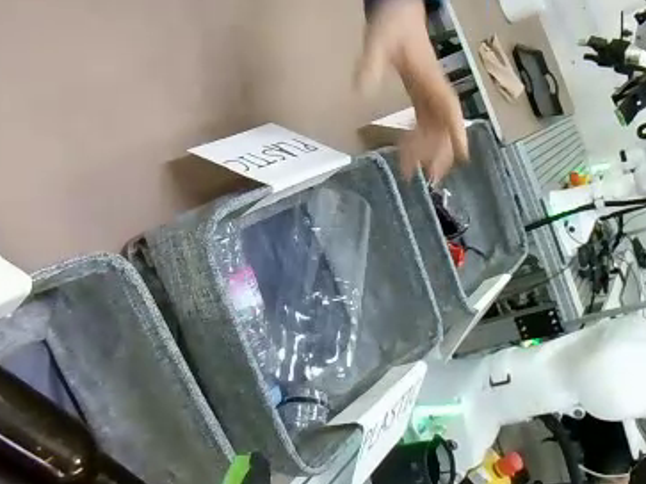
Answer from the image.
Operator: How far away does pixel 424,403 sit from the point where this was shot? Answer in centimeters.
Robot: Pixel 424,403 sits about 98.7 centimeters away.
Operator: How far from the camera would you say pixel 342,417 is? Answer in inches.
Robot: Maybe 22.3 inches.
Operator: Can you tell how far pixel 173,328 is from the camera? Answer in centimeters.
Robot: It's about 48.9 centimeters away.
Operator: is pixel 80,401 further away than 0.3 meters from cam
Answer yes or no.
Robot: yes
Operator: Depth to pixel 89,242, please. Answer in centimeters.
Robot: Estimated at 48.6 centimeters.
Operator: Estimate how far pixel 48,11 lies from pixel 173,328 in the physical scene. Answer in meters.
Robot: approx 0.294 meters
